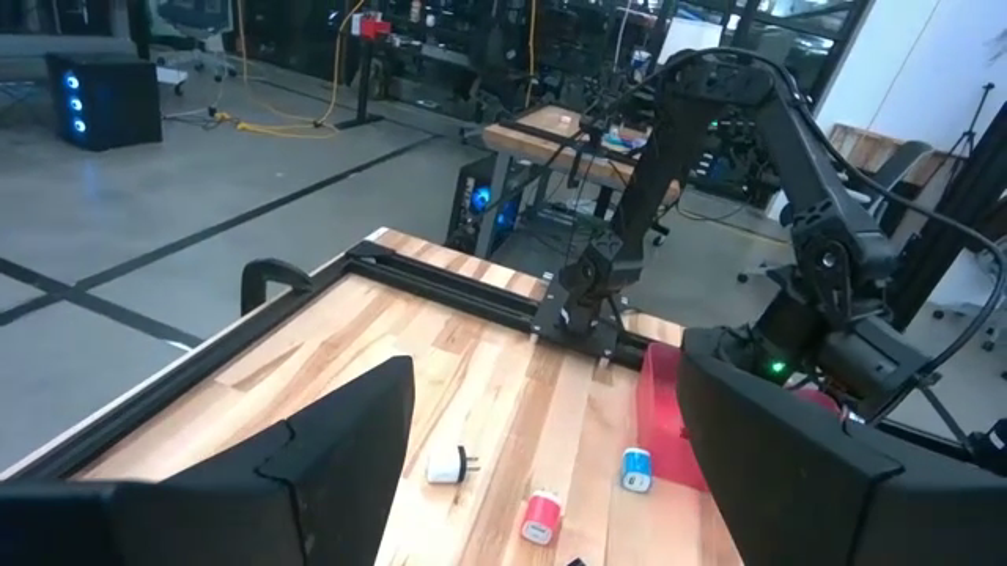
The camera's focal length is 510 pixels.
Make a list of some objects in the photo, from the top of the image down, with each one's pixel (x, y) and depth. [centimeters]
red power adapter: [370, 29]; 462.7 cm
black computer tower: [101, 101]; 314.3 cm
yellow extension cord: [287, 131]; 447.4 cm
black computer tower: [471, 202]; 270.3 cm
red plastic bin: [661, 431]; 55.5 cm
white power adapter: [447, 466]; 51.0 cm

